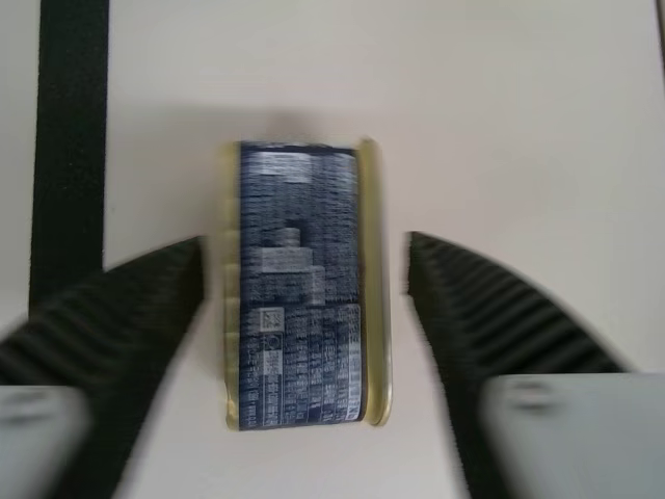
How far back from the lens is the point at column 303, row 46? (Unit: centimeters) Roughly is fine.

~18 cm

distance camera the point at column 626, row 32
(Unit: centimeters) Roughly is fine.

~23 cm

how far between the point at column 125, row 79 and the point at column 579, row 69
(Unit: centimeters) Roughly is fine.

~22 cm

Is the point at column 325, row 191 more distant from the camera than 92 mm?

yes

